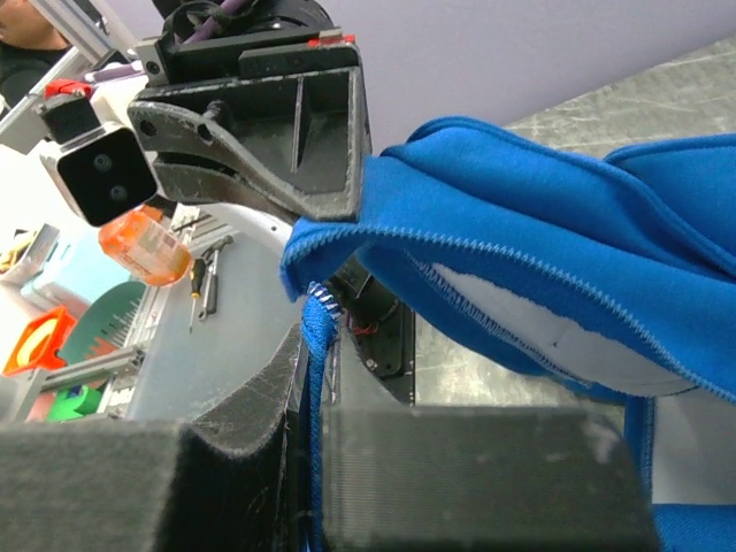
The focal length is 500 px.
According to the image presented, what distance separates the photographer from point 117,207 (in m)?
0.250

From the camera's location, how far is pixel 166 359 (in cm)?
80.2

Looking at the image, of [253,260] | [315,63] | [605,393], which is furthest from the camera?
[253,260]

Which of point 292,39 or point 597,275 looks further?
point 292,39

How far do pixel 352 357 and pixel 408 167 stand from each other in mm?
102

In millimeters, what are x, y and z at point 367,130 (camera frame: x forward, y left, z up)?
(216, 1, 63)

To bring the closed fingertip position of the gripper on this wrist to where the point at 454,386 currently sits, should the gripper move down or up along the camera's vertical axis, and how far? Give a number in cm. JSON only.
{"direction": "down", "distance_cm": 9.6}

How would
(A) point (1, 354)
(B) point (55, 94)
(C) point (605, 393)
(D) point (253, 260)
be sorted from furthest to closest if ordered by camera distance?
(A) point (1, 354), (D) point (253, 260), (C) point (605, 393), (B) point (55, 94)

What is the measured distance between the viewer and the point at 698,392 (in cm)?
40.5

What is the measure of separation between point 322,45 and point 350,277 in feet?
1.139

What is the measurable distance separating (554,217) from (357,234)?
7.6cm

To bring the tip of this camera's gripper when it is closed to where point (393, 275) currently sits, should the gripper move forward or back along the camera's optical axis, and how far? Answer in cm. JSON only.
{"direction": "forward", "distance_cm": 6.6}

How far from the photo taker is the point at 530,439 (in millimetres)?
33

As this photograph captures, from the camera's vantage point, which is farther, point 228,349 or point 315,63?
point 228,349

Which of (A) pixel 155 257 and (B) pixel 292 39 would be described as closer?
(B) pixel 292 39

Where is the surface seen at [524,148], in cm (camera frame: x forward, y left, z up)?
(19.2, -6.0, 4.8)

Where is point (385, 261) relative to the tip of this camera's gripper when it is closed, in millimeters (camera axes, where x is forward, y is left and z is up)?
(60, -20, 24)

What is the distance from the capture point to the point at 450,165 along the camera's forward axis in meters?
0.188

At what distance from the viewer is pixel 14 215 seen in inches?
98.30

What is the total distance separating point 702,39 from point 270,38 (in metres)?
0.642

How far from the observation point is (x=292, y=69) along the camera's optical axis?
20.4 centimetres

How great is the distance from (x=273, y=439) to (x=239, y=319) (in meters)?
0.728

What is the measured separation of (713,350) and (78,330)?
1484mm

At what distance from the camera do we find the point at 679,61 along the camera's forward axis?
2.044 feet

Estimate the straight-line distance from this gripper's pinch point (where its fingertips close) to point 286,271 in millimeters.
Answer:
23

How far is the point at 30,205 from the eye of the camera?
2555 mm

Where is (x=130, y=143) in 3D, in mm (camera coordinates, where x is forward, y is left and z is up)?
(243, 119, 66)
